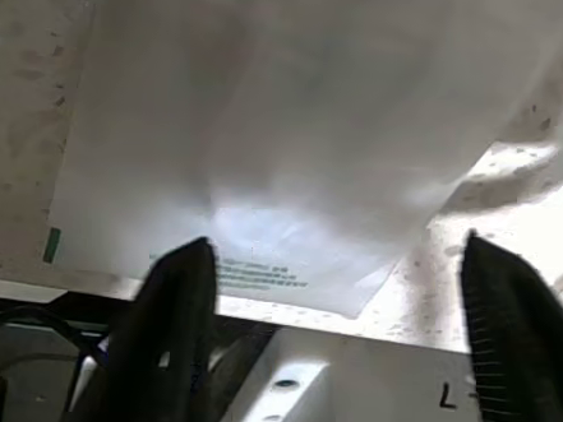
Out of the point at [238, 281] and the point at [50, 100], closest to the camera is the point at [50, 100].
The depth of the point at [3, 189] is 15 cm.
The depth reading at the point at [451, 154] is 15 cm.
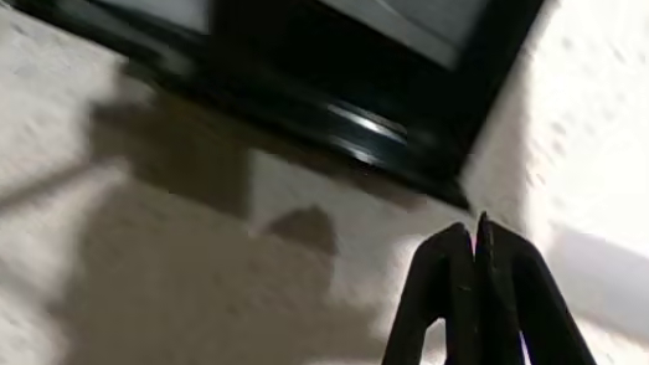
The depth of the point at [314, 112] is 24 cm.
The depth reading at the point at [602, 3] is 25 cm.
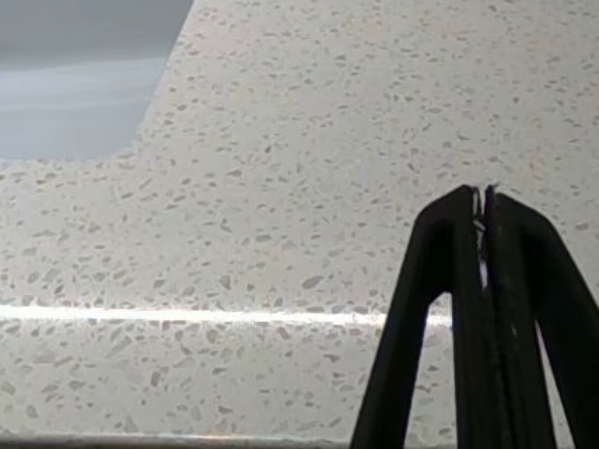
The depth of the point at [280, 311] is 25 cm.
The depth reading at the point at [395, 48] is 35 cm.
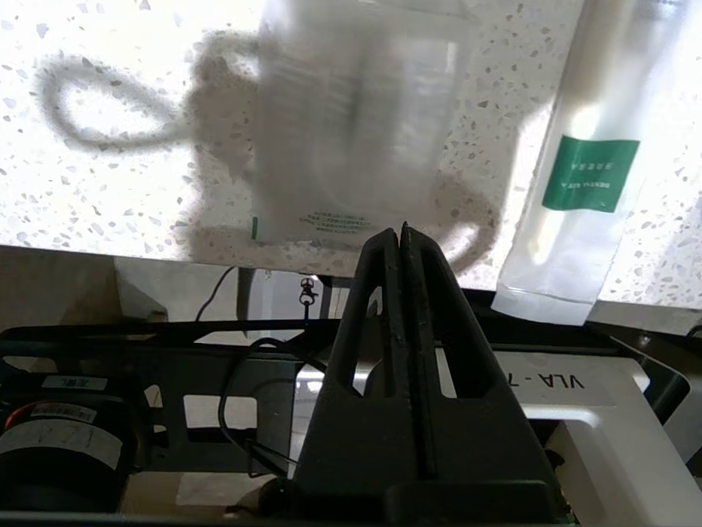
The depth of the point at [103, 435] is 33 cm.
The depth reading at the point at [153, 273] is 130 cm.
